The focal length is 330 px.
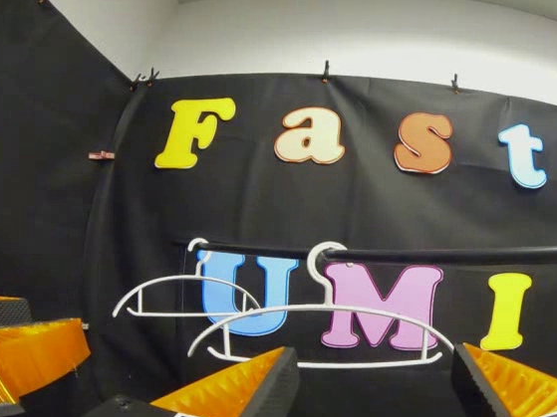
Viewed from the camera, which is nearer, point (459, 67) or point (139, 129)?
point (139, 129)

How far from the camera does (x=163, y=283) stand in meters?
0.970

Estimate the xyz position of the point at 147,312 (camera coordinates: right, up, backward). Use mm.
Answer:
(-456, -373, -945)

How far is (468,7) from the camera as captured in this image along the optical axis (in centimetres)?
156.1

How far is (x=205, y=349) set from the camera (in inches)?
34.65

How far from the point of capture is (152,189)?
1054 millimetres

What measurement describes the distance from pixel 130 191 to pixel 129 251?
229 millimetres

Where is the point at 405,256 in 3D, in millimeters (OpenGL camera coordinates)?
(128, -57, -304)

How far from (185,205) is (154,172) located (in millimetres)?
191

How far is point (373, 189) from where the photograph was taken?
0.927 meters

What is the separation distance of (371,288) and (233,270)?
0.399m

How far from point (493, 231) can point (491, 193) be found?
14.5 centimetres

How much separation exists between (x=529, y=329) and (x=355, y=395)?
1.881ft

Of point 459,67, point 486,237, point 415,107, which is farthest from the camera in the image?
point 459,67

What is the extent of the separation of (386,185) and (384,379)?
65.9 cm

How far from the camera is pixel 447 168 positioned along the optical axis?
90.0cm

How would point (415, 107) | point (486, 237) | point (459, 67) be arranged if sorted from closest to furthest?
point (486, 237) → point (415, 107) → point (459, 67)

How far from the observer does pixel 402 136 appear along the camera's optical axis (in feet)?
3.164

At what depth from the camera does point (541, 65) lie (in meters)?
1.319

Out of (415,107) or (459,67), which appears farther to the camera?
(459,67)

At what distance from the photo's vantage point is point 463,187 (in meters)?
0.872

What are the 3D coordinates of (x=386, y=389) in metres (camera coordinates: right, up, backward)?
(0.258, -0.582, -0.721)

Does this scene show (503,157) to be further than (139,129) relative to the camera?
No
